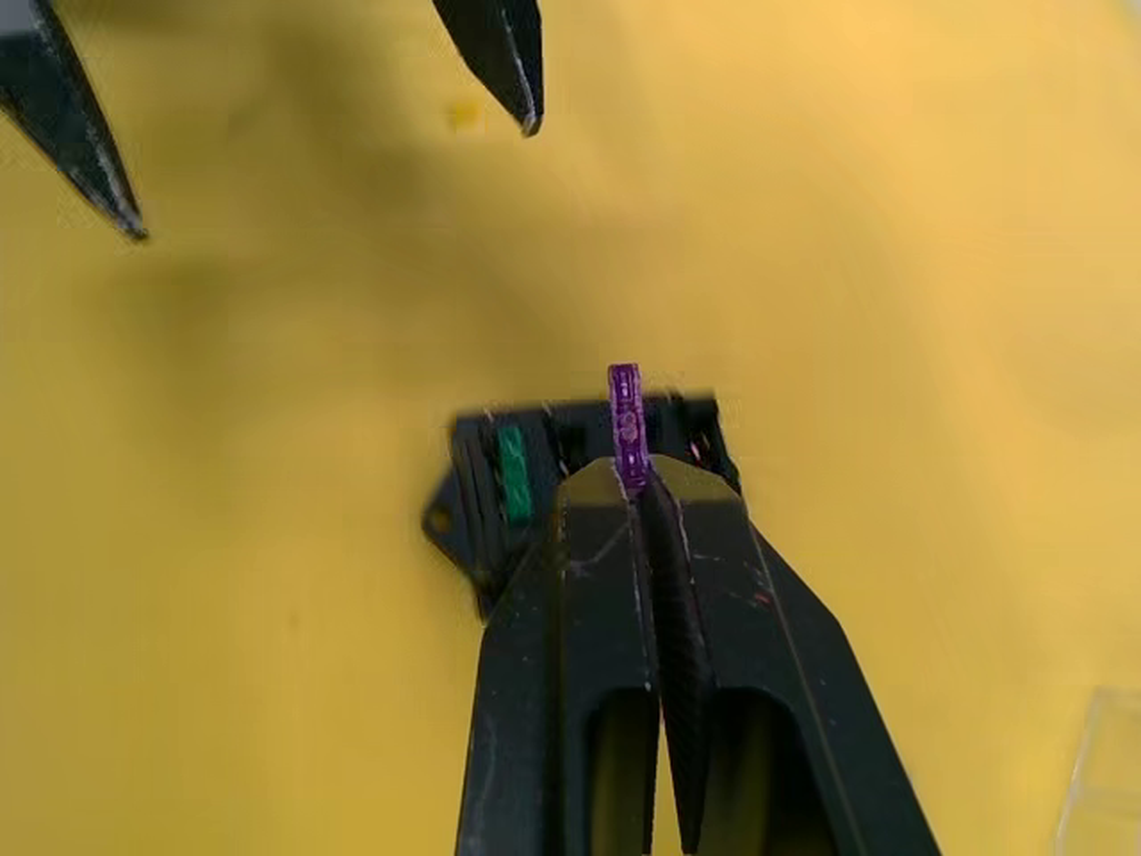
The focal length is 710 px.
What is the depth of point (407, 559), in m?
0.170
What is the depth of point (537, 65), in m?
0.138
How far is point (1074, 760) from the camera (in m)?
0.196
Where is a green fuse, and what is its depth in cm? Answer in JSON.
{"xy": [512, 455], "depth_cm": 15.9}
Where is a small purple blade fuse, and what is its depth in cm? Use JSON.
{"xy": [632, 453], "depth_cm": 9.6}
